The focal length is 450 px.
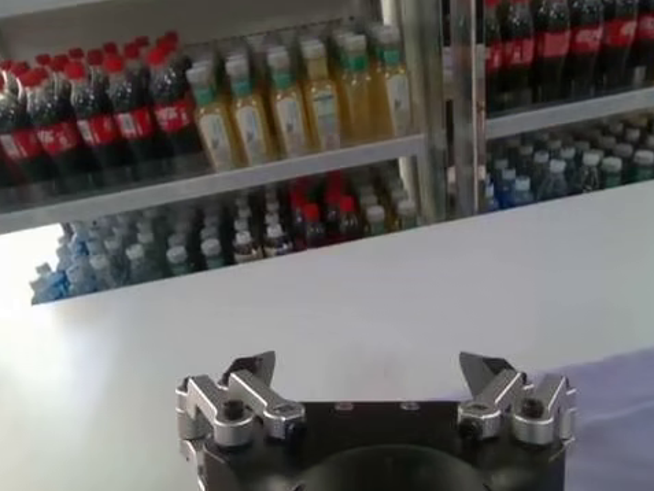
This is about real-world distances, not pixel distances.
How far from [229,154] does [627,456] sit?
813mm

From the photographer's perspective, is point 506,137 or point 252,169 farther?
point 506,137

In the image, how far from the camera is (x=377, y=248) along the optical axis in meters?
0.401

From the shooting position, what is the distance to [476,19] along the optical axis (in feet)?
2.391

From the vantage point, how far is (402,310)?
32.5cm

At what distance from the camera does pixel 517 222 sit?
40.2cm

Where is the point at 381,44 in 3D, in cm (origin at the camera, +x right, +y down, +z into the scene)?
(10.5, -38.1, 85.3)

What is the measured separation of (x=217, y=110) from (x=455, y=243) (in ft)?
2.036

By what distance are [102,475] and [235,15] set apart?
1060 mm

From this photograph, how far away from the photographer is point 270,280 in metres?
0.388

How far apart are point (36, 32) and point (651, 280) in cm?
128.5

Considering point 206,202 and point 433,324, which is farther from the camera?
point 206,202

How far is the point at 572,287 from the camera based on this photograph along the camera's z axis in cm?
31.4

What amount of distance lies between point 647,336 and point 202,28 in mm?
1099

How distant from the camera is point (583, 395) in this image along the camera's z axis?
0.235 meters

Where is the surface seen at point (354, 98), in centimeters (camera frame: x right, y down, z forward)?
(5.4, -28.9, 88.4)

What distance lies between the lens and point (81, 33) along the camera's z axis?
3.484 feet

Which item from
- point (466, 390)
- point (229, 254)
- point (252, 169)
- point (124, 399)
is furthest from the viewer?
point (229, 254)

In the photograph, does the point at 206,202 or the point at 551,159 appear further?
the point at 206,202

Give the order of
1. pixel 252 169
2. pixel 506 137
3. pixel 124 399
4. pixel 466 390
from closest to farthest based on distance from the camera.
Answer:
pixel 466 390 → pixel 124 399 → pixel 252 169 → pixel 506 137

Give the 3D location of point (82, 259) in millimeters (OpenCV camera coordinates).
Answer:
(-543, 32, 1018)

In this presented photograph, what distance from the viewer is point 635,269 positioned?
0.318m

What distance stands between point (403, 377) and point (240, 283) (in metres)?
0.177
